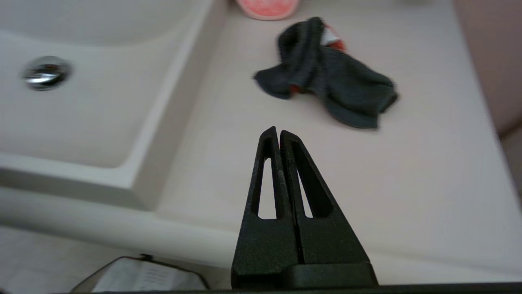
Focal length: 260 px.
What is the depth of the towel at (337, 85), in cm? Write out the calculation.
Actual size ≈ 16.7 cm
Edge pixels: (277, 44), (380, 114)
Size in pixels = √((380 − 277)² + (114 − 44)²) = 125 px
Distance from the camera = focal length × actual size ÷ size in pixels = 260 × 16.7 ÷ 125 = 34.7 cm
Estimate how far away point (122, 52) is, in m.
0.465
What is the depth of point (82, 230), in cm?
27.6
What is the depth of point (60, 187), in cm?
26.1
